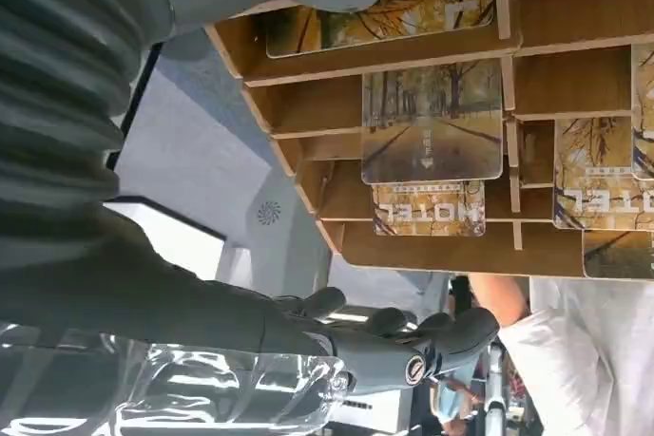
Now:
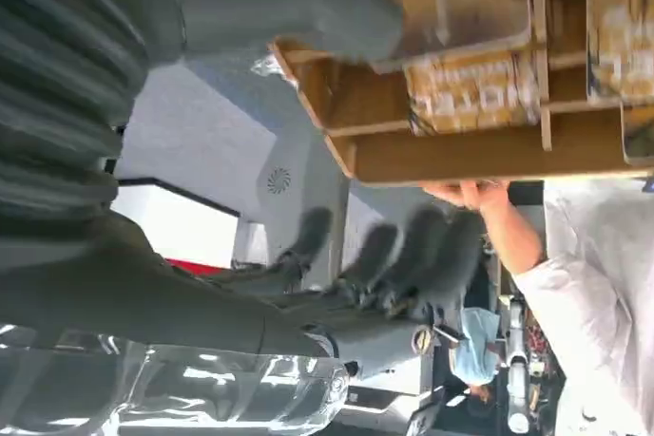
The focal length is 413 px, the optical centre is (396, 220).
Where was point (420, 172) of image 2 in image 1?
[403, 258]
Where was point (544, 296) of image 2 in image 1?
[524, 350]
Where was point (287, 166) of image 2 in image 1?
[278, 200]
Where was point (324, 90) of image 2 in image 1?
[320, 182]
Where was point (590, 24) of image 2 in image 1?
[557, 162]
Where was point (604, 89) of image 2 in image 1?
[567, 216]
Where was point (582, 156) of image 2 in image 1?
[550, 259]
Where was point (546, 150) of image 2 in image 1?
[516, 249]
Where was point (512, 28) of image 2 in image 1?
[487, 166]
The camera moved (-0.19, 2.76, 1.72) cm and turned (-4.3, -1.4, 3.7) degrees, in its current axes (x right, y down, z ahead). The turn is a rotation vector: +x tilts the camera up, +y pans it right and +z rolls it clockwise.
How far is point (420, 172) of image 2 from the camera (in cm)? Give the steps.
Match in image 1: (403, 258)
Lens distortion: small
Without the rotation = (403, 258) rotated by (4.3, 1.4, -3.7) degrees = (414, 226)
Shift in y = 226 - 172 = 54 px
Pixels from centre = 226 - 220 = 6 px
Depth = (focal length × move down - pixels from centre × move ahead) / shift = (413 × 2.76 - 6 × 1.72) / 54 = (1139.88 - 10.32) / 54 = 1129.56 / 54 = 20.9 cm
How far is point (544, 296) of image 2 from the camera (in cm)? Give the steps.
Match in image 1: (524, 350)
Lens distortion: small
Without the rotation = (524, 350) rotated by (4.3, 1.4, -3.7) degrees = (540, 309)
Shift in y = 309 - 296 = 13 px
Pixels from centre = 309 - 220 = 89 px
Depth = (focal length × move down - pixels from centre × move ahead) / shift = (413 × 2.76 - 89 × 1.72) / 13 = (1139.88 - 153.08) / 13 = 986.8 / 13 = 75.9 cm
